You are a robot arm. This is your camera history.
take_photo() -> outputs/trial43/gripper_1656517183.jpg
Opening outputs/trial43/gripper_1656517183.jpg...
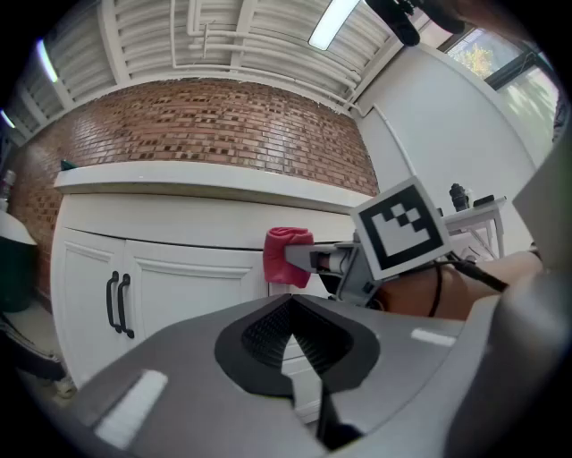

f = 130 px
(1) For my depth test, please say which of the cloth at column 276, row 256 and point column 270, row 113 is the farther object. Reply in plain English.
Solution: Point column 270, row 113 is further.
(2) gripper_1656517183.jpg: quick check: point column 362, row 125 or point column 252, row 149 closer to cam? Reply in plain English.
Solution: Point column 252, row 149 sits closer.
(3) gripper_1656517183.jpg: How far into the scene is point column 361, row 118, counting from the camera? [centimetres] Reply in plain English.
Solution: Somewhere near 134.7 centimeters.
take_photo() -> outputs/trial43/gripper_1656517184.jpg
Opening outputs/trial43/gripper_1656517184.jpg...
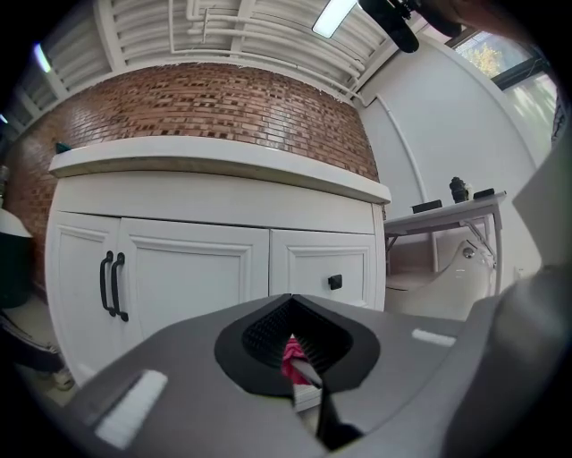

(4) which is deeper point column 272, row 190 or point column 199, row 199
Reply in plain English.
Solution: Point column 272, row 190, it's more distant.
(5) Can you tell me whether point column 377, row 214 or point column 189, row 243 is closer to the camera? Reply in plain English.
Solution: Point column 189, row 243 sits closer.
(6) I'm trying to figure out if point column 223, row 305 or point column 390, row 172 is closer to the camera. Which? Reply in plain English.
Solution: Point column 223, row 305 is closer to the camera.
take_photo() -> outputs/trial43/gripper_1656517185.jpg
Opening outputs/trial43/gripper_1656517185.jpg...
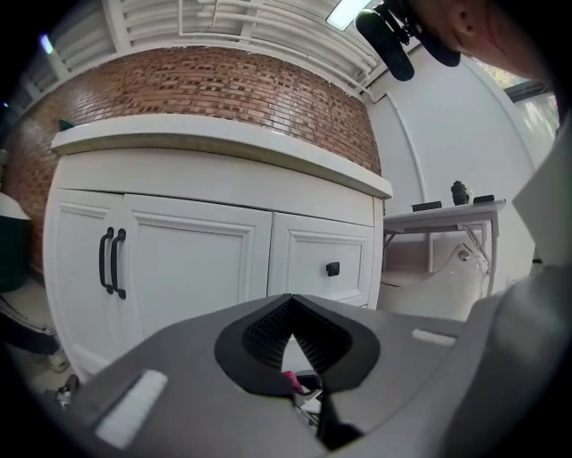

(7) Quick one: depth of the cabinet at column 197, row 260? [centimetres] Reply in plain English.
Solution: Maybe 20.1 centimeters.
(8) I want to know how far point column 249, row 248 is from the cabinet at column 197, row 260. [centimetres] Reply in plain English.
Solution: About 9.4 centimeters apart.
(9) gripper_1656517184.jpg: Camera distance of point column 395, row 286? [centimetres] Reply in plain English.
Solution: Estimated at 51.2 centimeters.
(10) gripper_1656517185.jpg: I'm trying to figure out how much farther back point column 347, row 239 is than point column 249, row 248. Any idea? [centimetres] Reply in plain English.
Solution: By about 8.1 centimeters.
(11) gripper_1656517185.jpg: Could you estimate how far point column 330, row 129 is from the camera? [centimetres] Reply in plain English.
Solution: Estimated at 95.3 centimeters.
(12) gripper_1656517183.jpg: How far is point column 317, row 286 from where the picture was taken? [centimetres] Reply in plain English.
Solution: Point column 317, row 286 sits about 27.0 centimeters away.
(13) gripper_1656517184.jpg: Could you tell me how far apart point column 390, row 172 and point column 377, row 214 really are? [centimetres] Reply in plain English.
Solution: It's about 116.1 centimeters.
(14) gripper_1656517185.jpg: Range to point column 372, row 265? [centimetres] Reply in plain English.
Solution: Roughly 33.9 centimeters from the viewpoint.
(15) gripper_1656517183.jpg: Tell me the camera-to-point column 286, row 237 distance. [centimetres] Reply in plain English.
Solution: Somewhere near 20.1 centimeters.
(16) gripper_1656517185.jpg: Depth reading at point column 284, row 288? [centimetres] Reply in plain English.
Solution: Roughly 24.8 centimeters.
